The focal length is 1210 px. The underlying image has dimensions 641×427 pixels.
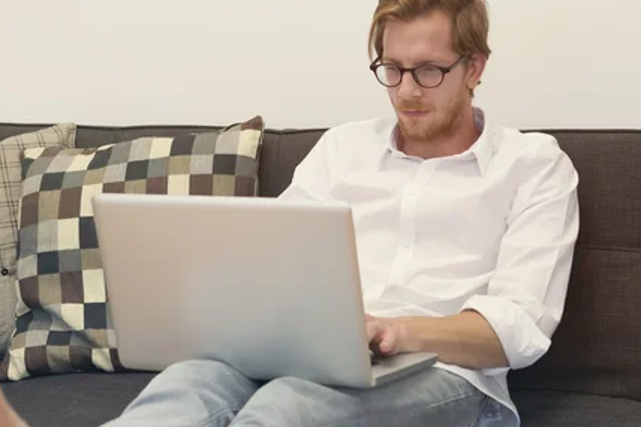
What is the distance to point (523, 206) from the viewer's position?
200 cm

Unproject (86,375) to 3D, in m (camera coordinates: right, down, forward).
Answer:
(-0.43, 0.30, 2.24)

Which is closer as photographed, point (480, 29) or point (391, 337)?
point (391, 337)

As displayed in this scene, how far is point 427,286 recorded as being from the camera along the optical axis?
2022 mm

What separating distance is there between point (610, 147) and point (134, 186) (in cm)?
90

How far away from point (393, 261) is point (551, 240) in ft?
0.92

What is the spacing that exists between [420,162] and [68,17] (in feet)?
4.18

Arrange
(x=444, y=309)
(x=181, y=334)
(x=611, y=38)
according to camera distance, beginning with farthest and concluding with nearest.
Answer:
(x=611, y=38) > (x=444, y=309) > (x=181, y=334)

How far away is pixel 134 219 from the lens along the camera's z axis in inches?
63.5

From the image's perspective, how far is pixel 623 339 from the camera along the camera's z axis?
6.62 feet

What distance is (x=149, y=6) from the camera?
9.59 ft

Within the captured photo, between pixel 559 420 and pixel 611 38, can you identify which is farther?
pixel 611 38

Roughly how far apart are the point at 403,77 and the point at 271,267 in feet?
2.12

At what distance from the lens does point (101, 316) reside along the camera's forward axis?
7.46ft

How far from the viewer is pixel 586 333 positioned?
2045mm

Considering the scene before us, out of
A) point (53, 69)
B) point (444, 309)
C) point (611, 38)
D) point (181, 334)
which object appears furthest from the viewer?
point (53, 69)

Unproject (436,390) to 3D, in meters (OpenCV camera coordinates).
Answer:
(0.17, 0.26, 1.76)

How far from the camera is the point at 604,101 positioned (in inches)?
95.0

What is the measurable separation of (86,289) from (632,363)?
1.01 metres

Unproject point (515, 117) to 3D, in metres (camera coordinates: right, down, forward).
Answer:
(0.40, -0.20, 2.51)

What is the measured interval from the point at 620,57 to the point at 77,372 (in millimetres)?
1213

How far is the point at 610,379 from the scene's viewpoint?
6.71 ft

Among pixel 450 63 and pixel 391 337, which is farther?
pixel 450 63
